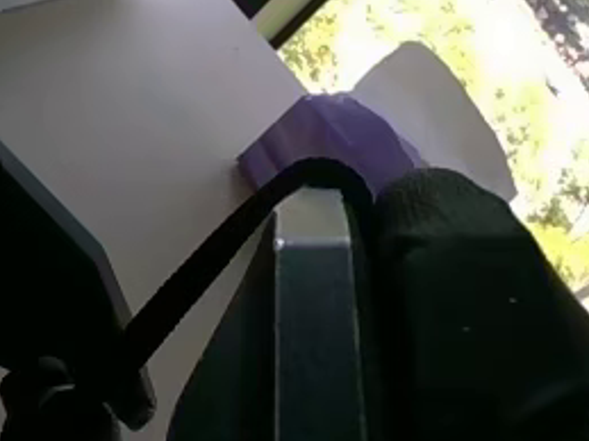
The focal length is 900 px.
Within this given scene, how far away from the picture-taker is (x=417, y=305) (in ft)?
0.22

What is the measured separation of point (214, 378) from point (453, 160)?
0.47 metres

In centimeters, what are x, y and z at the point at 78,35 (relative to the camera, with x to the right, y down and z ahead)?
(-11.3, -9.7, 46.6)

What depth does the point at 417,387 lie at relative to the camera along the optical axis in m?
0.06

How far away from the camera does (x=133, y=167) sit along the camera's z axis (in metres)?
0.44

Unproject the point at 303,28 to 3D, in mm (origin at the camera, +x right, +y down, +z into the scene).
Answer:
(10, -190, 880)

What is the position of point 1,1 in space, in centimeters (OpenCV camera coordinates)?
(-13.6, -10.2, 41.0)

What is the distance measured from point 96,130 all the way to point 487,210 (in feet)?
1.23

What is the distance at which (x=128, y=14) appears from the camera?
1.716 ft

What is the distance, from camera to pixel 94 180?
410 millimetres

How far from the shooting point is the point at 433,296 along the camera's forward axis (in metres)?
0.07

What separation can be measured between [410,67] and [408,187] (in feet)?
1.49

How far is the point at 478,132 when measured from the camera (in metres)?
0.53

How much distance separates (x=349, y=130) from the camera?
1.632 feet

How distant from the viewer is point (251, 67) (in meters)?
0.61
